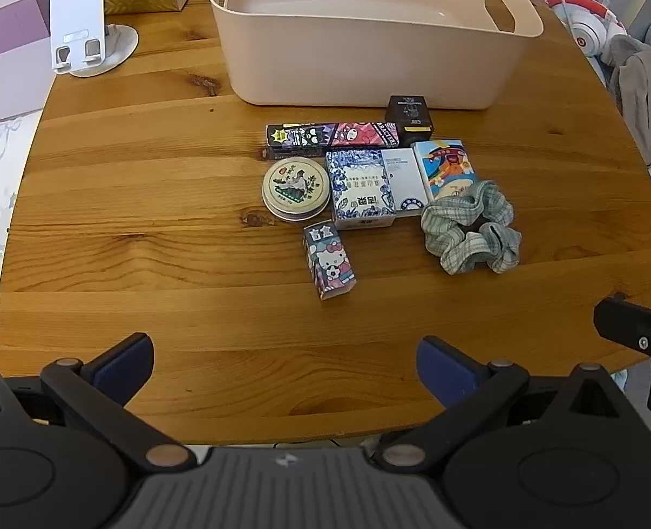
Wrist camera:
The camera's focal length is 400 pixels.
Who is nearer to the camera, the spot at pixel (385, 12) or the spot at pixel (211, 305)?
spot at pixel (211, 305)
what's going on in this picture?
a black two-fingered gripper is held over a wooden table with a cluster of small boxes, a round tin and a plaid scrunchie in front of a pale plastic bin.
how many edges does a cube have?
a cube has 12 edges.
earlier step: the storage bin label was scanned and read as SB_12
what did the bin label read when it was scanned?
the bin label read SB_12.
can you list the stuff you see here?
there's a wooden table, a pale pink bin, several small colourful boxes, a round tin, a checked scrunchie, a white stand, some headphones and a black gripper.
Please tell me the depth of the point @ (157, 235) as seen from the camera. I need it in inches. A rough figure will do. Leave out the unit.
10
